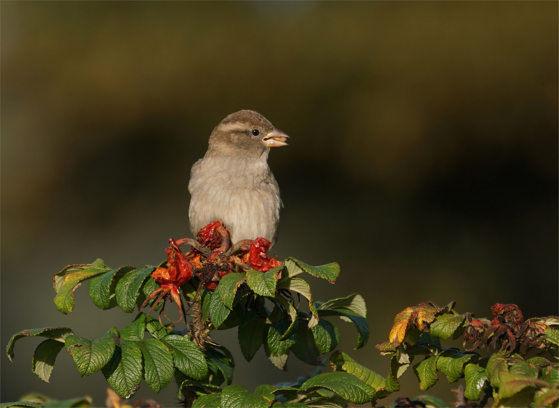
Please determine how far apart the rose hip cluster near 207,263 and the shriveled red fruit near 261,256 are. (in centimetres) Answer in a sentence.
The segment joining the rose hip cluster near 207,263 and the shriveled red fruit near 261,256 has a length of 2.2 centimeters.
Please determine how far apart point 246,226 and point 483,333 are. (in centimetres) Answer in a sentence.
The segment joining point 246,226 and point 483,333 has a length of 17.2 centimeters.
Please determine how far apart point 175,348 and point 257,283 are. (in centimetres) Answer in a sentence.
The segment joining point 175,348 and point 257,283 has a length of 4.7 centimeters.
